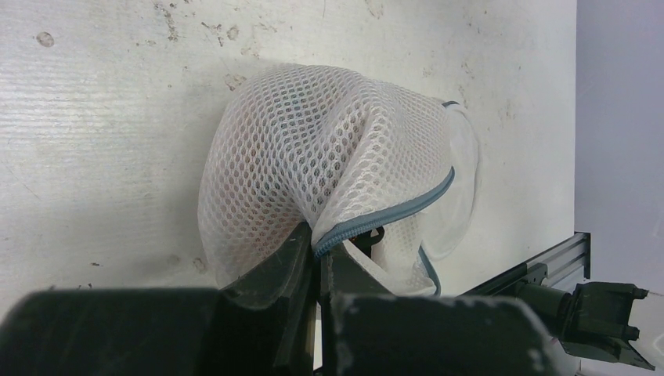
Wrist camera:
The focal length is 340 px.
The spot at (x=297, y=282) appears at a camera distance of 8.4 centimeters.
The vector from the spot at (x=558, y=70) to the spot at (x=535, y=239) has a length of 28.0 centimeters.
Measured from the camera, the closer of the spot at (x=261, y=121) and the spot at (x=535, y=239) is the spot at (x=261, y=121).
